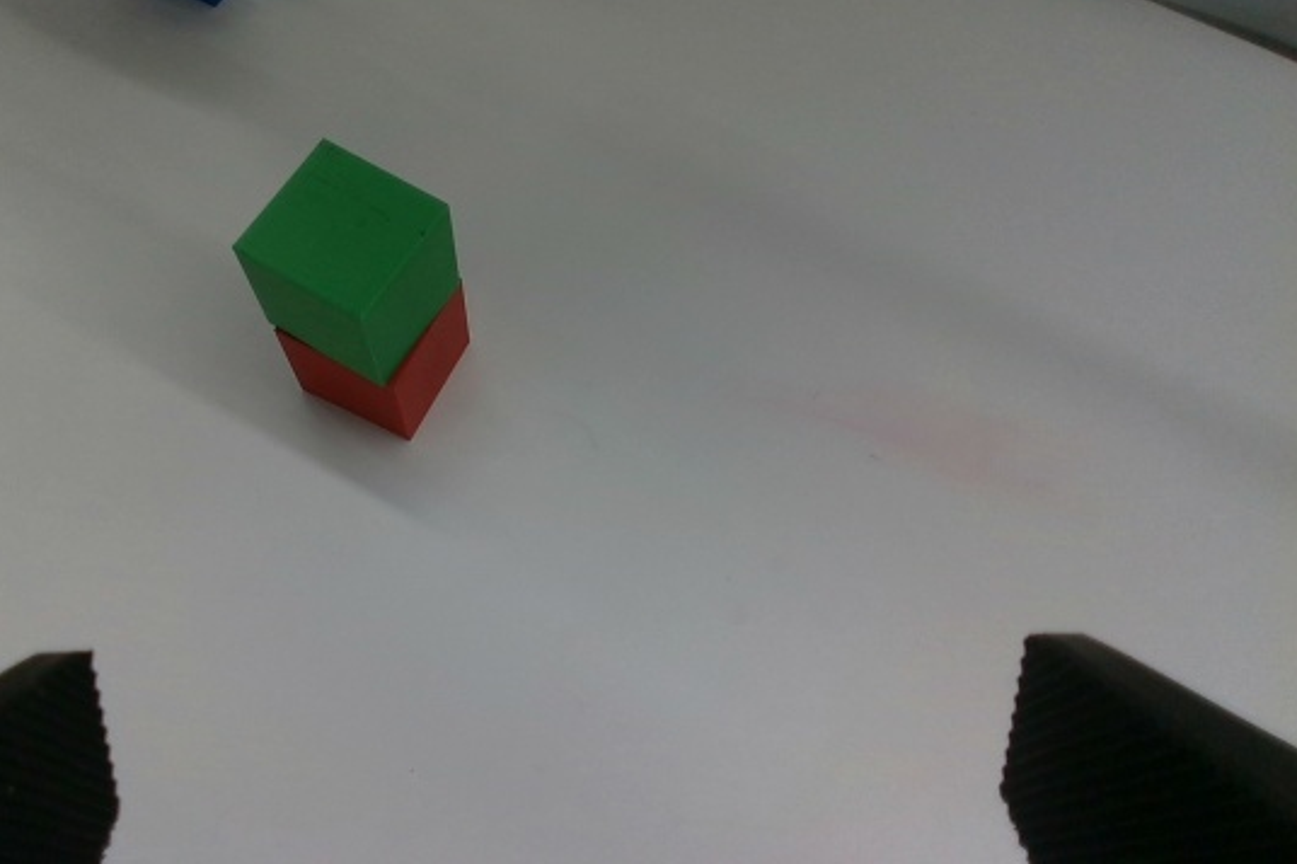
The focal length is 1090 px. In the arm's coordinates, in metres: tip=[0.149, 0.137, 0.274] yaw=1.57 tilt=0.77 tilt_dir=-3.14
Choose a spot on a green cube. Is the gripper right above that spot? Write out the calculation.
Green cube: at (344, 250)
Where the gripper would land: (552, 847)
Gap right in the picture ≈ -0.065 m
Gap up in the picture ≈ 0.167 m
Picture right, in the arm's axes = (cos(yaw), sin(yaw)) = (cos(1.57), sin(1.57)) = (0.001, 1.000)
Picture up, in the arm's axes = (-sin(yaw), cos(yaw)) = (-1.000, 0.001)
Move = gap right × picture right + gap up × picture up = -0.065 × (0.001, 1.000) + 0.167 × (-1.000, 0.001) = (-0.167, -0.065) m
New position = tip + move = (0.149, 0.137) + (-0.167, -0.065) = (-0.018, 0.072) m
Length of the move = √((-0.167)² + (-0.065)²) = 0.179 m
Lined up (within 0.02 m)? 0.179 ≥ 0.02, so no
